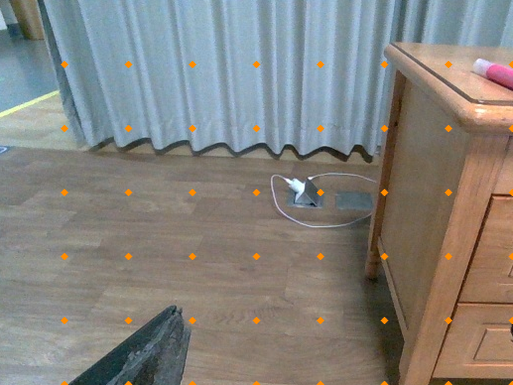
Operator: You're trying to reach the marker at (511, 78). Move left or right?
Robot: Right.
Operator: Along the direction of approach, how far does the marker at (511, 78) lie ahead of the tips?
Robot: ~0.352 metres.
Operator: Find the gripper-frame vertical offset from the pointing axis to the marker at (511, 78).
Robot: 0.012 metres up.
